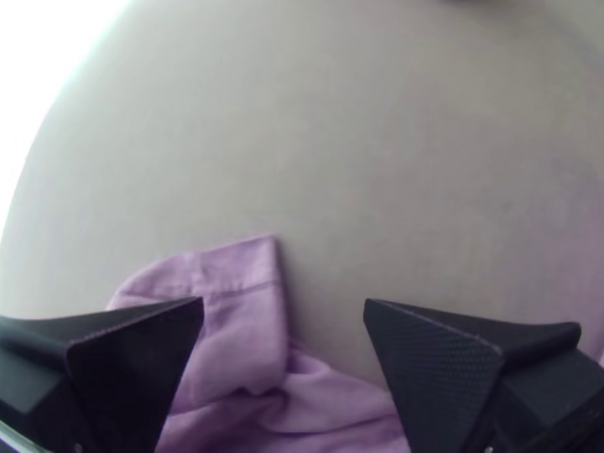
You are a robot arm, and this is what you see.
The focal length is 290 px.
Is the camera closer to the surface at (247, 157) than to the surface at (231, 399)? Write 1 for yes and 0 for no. 0
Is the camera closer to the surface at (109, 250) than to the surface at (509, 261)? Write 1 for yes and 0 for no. 0
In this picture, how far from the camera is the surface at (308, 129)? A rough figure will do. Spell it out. Fourteen centimetres
